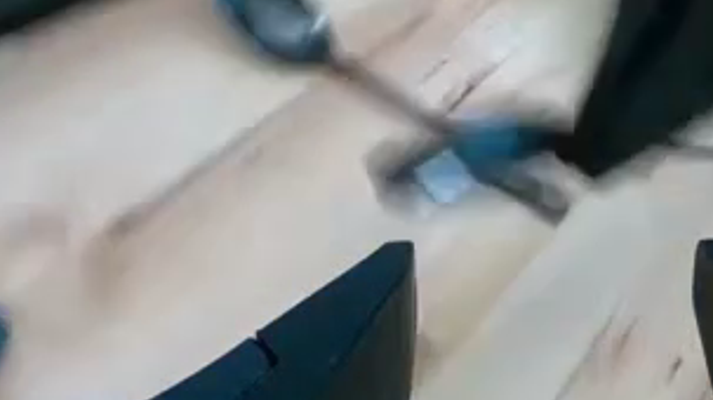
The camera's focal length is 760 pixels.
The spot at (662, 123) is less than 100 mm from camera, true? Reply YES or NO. NO.
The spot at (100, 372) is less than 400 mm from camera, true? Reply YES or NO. YES.
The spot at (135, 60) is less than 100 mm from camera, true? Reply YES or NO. NO.
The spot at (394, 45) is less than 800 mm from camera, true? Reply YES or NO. YES.
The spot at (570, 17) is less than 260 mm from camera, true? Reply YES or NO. NO.
